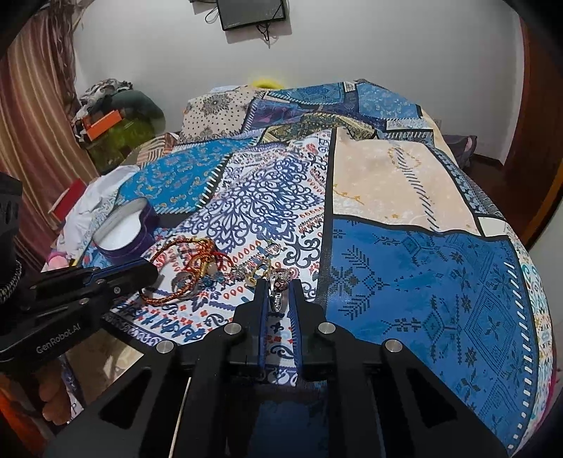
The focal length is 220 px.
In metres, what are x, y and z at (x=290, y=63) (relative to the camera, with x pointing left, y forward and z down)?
(-0.103, 1.070, -1.078)

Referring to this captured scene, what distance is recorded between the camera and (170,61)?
42.21 inches

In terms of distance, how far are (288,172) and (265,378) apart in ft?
0.588

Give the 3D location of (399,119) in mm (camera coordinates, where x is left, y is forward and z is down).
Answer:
(-346, 467, -314)

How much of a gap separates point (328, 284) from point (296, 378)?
0.210ft

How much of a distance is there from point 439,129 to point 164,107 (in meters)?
2.150

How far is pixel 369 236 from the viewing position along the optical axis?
0.150m

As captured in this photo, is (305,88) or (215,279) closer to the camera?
(215,279)

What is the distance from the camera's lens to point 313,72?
3.595 ft

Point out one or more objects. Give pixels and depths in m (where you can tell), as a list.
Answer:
- bedspread (404, 268): 0.129 m
- silver ring (276, 299)

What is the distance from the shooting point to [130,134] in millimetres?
1259

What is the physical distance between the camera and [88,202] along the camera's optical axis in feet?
2.051

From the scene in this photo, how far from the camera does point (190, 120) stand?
58.5 centimetres

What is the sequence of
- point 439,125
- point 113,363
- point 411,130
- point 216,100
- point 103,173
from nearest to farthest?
point 113,363, point 411,130, point 216,100, point 439,125, point 103,173

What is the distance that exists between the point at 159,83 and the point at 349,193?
178.8 centimetres

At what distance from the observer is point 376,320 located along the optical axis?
101 millimetres

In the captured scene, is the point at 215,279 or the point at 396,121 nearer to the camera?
the point at 215,279

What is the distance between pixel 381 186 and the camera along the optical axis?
20.7cm
